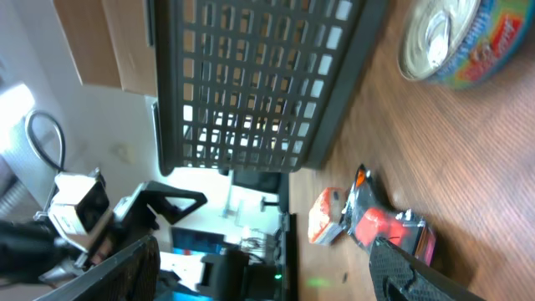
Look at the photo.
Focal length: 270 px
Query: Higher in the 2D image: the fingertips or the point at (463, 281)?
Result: In the 2D image, the fingertips appear higher than the point at (463, 281).
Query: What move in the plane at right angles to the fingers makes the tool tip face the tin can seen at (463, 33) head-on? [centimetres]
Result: Just 11.1 cm to the right and 6.8 cm up.
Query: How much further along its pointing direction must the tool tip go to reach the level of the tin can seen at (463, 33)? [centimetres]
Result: Roughly 9.3 cm.
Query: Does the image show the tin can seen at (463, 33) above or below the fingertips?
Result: In the image, the tin can seen at (463, 33) is above the fingertips.
